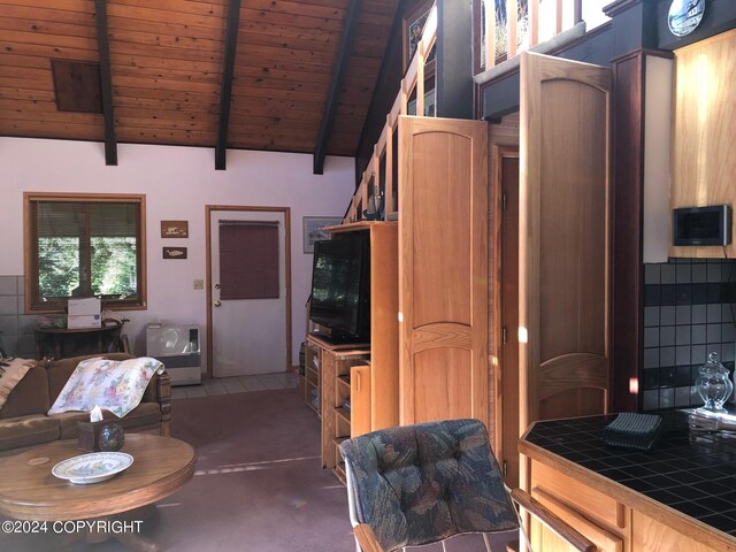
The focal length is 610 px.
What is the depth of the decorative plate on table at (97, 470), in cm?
272.1
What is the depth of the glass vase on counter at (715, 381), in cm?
208.6
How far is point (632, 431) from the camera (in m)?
1.87
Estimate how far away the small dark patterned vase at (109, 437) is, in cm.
295.1
